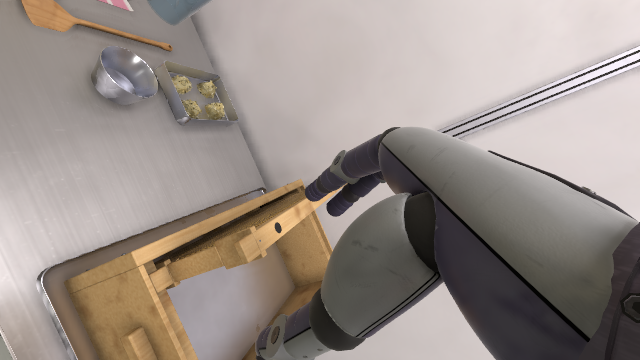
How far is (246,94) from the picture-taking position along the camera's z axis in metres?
0.861

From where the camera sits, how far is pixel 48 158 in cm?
39.9

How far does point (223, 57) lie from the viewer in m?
0.864

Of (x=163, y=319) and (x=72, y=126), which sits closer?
(x=163, y=319)

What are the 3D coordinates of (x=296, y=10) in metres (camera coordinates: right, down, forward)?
(-0.066, -0.479, 0.766)

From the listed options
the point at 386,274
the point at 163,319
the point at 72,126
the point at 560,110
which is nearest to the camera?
the point at 386,274

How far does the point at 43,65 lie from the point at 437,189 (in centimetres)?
63.1

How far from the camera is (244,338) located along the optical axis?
582mm

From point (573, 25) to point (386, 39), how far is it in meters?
0.393

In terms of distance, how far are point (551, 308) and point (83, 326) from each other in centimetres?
50.6

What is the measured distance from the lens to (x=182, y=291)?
1.641 feet

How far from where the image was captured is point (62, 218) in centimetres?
38.8

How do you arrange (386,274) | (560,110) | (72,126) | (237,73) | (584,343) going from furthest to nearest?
(237,73), (560,110), (72,126), (386,274), (584,343)

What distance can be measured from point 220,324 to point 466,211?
1.980ft

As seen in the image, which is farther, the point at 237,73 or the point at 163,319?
the point at 237,73

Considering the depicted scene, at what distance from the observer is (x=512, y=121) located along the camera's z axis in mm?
647

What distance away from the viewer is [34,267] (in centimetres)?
34.4

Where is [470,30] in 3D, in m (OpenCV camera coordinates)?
(0.357, -0.355, 0.643)

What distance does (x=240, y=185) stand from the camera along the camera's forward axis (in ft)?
2.519

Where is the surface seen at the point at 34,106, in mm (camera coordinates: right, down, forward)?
(-430, -111, 408)

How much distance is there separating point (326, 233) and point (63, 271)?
612mm

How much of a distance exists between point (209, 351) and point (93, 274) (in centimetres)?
27.3
